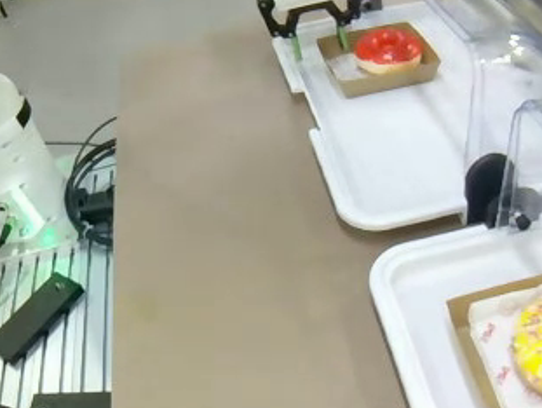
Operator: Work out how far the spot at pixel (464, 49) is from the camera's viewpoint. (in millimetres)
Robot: 868 mm
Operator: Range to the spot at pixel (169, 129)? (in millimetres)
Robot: 852 mm
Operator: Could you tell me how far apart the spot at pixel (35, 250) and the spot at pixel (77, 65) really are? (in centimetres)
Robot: 220 cm
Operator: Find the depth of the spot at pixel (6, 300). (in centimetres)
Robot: 87 cm
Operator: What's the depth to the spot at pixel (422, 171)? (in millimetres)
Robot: 691 mm
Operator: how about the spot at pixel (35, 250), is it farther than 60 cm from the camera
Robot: yes
